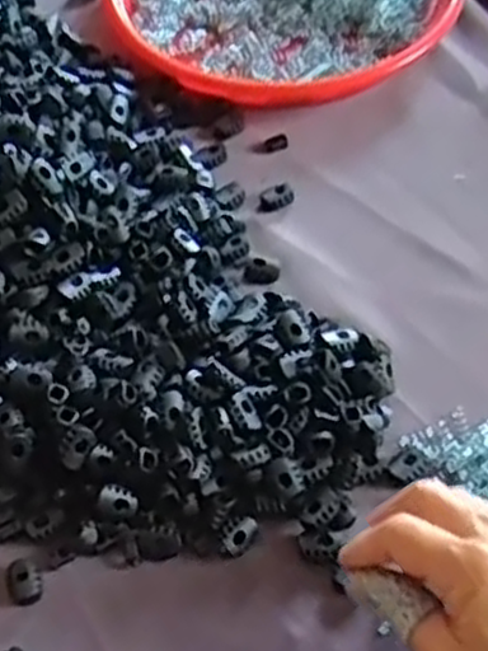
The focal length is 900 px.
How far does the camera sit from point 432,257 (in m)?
0.572

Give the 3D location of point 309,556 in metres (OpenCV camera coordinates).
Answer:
(0.033, 0.115, 0.442)

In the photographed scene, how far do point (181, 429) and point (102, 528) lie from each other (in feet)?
0.211

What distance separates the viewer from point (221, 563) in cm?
44.3

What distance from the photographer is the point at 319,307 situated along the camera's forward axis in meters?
0.560

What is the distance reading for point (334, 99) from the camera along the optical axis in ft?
2.156

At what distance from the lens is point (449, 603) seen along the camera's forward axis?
35.5 cm

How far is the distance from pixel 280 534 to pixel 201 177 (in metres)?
0.254

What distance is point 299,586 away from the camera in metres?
0.435

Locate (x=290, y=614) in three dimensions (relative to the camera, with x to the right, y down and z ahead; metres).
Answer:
(0.023, 0.141, 0.426)

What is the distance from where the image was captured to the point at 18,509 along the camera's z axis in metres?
0.453

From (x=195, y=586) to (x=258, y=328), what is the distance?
0.491 feet

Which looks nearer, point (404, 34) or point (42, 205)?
point (42, 205)

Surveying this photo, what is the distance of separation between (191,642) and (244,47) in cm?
44.5

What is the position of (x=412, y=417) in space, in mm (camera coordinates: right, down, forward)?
(92, 51, 498)

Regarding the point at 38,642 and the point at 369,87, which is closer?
the point at 38,642

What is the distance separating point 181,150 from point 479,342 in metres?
0.231

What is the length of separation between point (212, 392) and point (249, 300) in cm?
7.6

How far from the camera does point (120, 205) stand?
1.782 feet

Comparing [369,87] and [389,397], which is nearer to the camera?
[389,397]

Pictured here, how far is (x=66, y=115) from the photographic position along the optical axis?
0.581 m

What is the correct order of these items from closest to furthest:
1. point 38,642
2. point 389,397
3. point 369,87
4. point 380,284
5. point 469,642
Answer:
point 469,642, point 38,642, point 389,397, point 380,284, point 369,87

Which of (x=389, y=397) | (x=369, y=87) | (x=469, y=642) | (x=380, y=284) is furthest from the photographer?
(x=369, y=87)
